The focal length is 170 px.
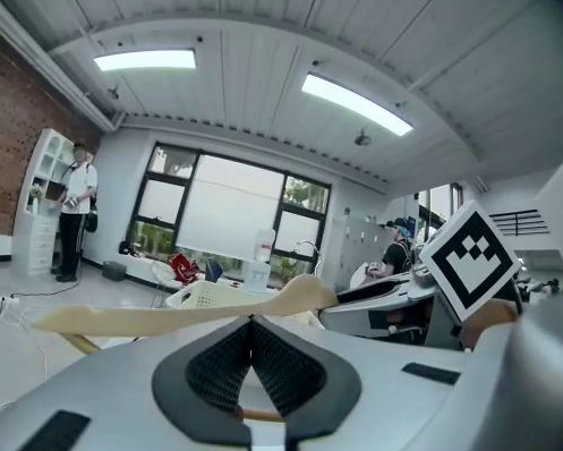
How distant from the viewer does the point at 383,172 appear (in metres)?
3.13

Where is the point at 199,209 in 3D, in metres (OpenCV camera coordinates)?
(-1.444, -0.303, 2.829)

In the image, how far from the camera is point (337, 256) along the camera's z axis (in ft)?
8.91

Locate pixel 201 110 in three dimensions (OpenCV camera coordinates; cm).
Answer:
(-121.0, -185.7, 224.4)

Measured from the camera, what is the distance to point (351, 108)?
149.6 centimetres

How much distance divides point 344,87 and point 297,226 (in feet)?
7.73

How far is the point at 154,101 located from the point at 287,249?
3483 mm

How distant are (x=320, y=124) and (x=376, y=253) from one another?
2245 millimetres

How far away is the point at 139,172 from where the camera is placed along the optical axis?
7.968 feet

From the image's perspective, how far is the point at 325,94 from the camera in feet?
4.60

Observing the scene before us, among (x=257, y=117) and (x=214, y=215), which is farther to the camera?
(x=214, y=215)

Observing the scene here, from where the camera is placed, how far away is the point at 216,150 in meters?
2.88

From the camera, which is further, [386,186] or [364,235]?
[386,186]

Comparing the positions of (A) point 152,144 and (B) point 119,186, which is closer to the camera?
(B) point 119,186

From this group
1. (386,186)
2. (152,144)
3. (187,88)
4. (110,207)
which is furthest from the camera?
(386,186)

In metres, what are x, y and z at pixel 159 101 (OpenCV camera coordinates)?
(-1.865, -2.040, 1.970)

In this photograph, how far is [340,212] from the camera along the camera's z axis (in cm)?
325.0

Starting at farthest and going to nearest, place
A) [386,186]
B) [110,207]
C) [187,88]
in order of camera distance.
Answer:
[386,186] > [110,207] > [187,88]

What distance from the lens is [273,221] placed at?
316.4 centimetres

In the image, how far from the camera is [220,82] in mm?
1709

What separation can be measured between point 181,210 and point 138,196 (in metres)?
0.94

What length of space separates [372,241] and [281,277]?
1.71m

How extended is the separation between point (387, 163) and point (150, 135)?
4.36 metres
